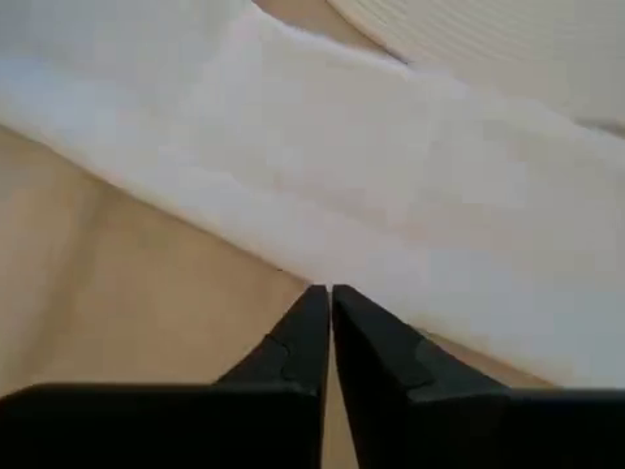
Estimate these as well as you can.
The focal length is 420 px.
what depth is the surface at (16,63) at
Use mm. 248 mm.
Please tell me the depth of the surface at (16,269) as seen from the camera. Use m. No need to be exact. 0.21 m.
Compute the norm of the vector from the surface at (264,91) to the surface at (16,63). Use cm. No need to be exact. 16 cm.
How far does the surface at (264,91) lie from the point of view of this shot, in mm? 228 mm.
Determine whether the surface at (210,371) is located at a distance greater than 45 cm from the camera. No.
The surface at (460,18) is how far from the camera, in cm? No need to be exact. 24 cm.
